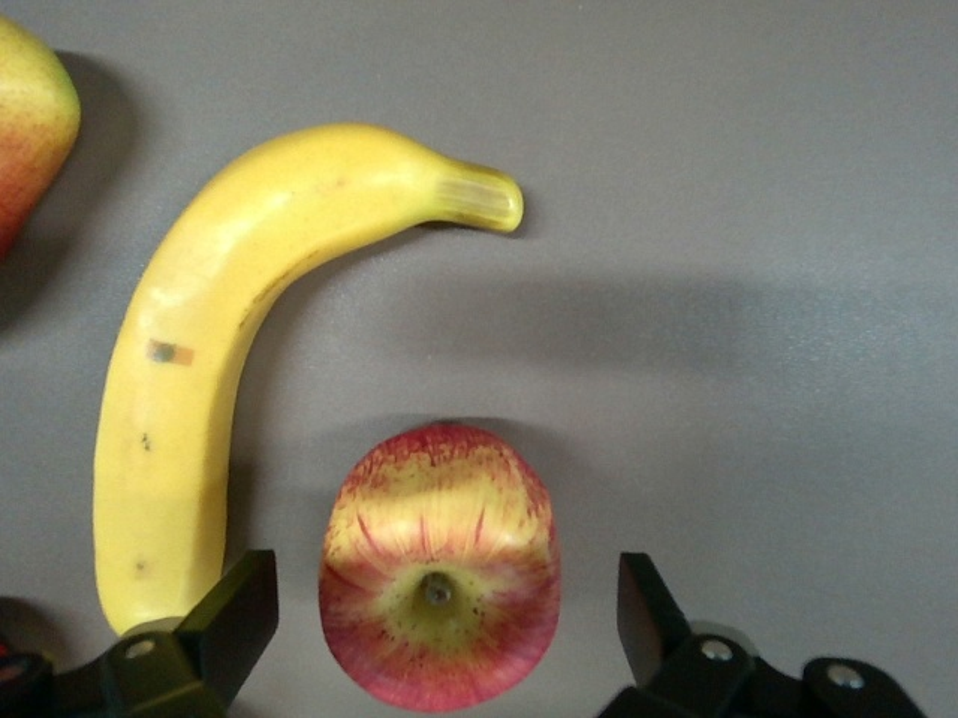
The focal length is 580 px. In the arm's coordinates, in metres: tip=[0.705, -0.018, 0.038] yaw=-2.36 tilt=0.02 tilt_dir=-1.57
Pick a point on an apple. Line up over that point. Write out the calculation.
Apple: at (439, 591)
Spot straight below the gripper: (447, 584)
Error right in the image ≈ -0.001 m
Error up in the image ≈ 0.005 m
Image right, in the arm's axes = (cos(yaw), sin(yaw)) = (cos(-2.36), sin(-2.36)) = (-0.710, -0.704)
Image up, in the arm's axes = (-sin(yaw), cos(yaw)) = (0.704, -0.710)
Move = error right × image right + error up × image up = -0.001 × (-0.710, -0.704) + 0.005 × (0.704, -0.710) = (0.004, -0.003) m
Target = tip + move = (0.705, -0.018) + (0.004, -0.003) = (0.709, -0.021) m
Distance to move = √(0.004² + (-0.003)²) = 0.005 m
Already lined up (within 0.02 m)? 0.005 < 0.02, so yes
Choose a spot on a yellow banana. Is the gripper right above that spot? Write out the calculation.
Yellow banana: at (225, 346)
Spot straight below the gripper: (447, 584)
Error right in the image ≈ -0.062 m
Error up in the image ≈ 0.069 m
Image right, in the arm's axes = (cos(yaw), sin(yaw)) = (cos(-2.36), sin(-2.36)) = (-0.710, -0.704)
Image up, in the arm's axes = (-sin(yaw), cos(yaw)) = (0.704, -0.710)
Move = error right × image right + error up × image up = -0.062 × (-0.710, -0.704) + 0.069 × (0.704, -0.710) = (0.093, -0.005) m
Target = tip + move = (0.705, -0.018) + (0.093, -0.005) = (0.798, -0.023) m
Distance to move = √(0.093² + (-0.005)²) = 0.093 m
Lined up (within 0.02 m)? 0.093 ≥ 0.02, so no
